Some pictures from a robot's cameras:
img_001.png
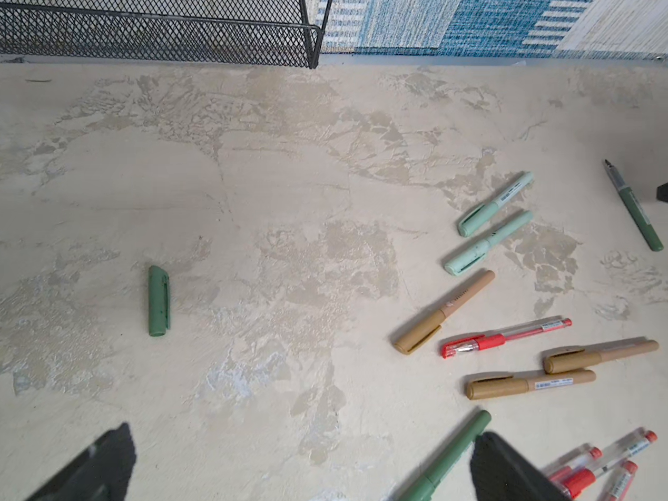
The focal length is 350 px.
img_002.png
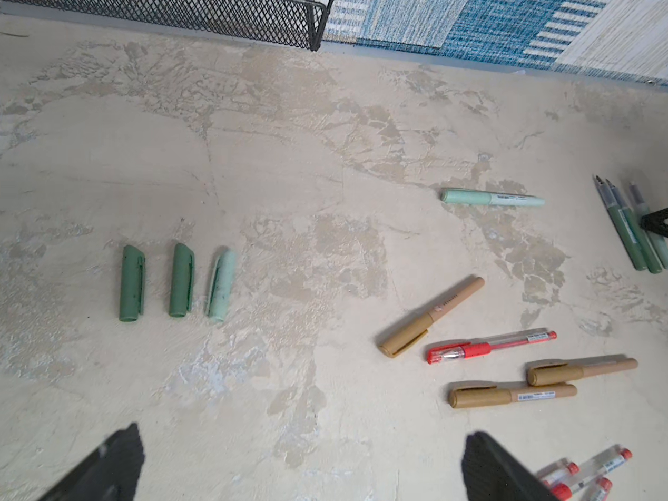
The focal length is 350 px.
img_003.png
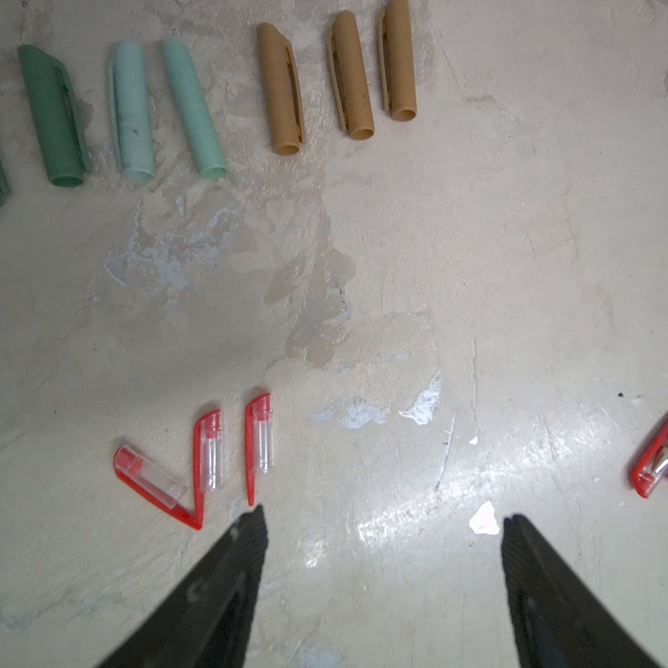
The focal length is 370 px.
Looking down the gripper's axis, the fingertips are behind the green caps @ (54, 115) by 13.0 centimeters.
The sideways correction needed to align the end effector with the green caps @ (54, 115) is 14.5 centimeters left.
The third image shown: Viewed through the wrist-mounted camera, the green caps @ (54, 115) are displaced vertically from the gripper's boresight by 9.0 centimeters up.
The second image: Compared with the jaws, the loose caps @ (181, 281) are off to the left.
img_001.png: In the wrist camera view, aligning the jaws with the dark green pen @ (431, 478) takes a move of 10.7 centimeters right and 19.3 centimeters down.
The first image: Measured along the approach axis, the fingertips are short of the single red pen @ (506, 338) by 20.8 centimeters.
